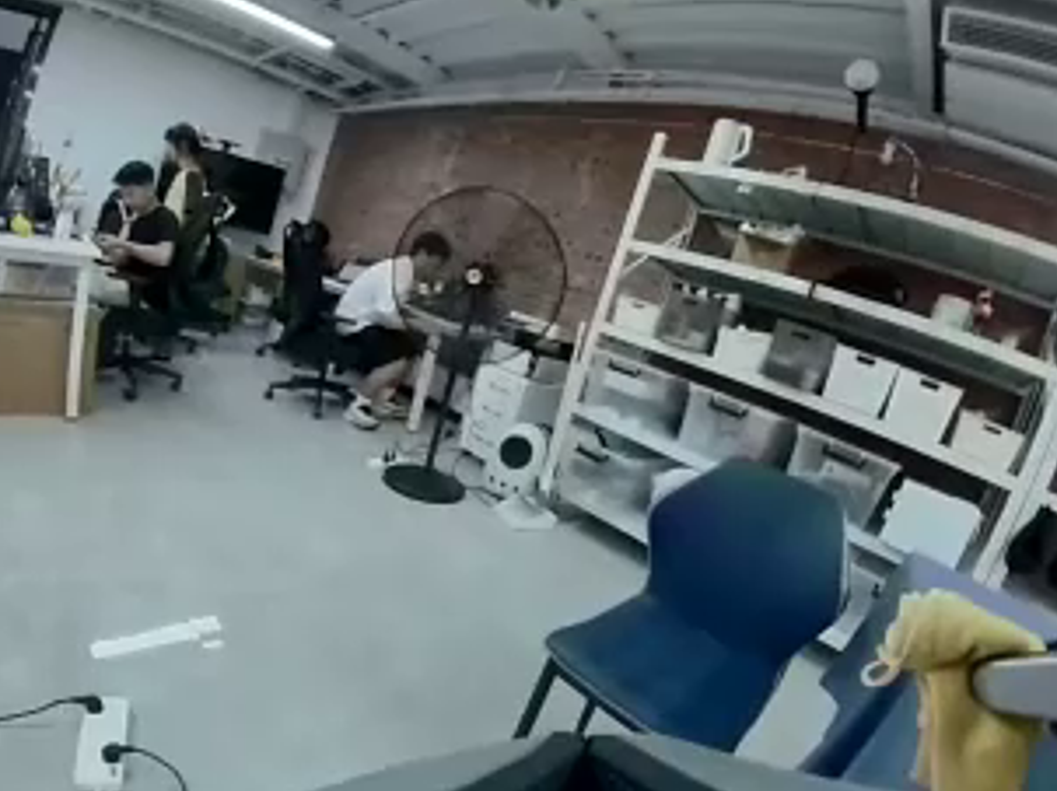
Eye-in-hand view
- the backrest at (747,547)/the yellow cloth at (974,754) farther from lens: the backrest
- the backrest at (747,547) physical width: 44.8 centimetres
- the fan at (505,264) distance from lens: 233.8 centimetres
